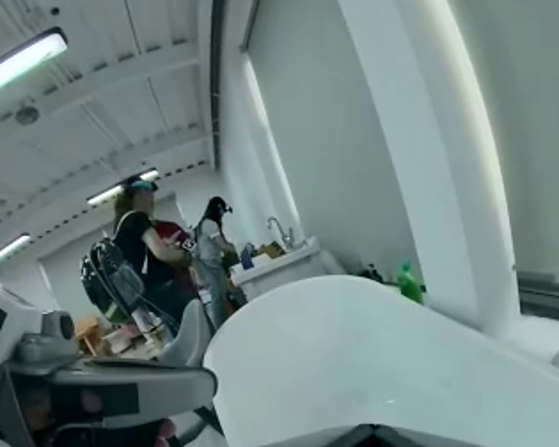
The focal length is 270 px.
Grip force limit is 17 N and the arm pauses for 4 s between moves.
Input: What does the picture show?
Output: A tilted view of a room with people standing near a white sink, one wearing a backpack, with a large smooth white surface in the foreground and a green bottle by the wall.
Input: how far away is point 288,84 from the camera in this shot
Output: ~5.6 ft.
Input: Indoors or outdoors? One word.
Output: Indoors
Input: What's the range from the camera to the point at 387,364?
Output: ~2.7 ft.
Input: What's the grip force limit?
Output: 17 N
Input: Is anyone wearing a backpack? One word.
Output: Yes
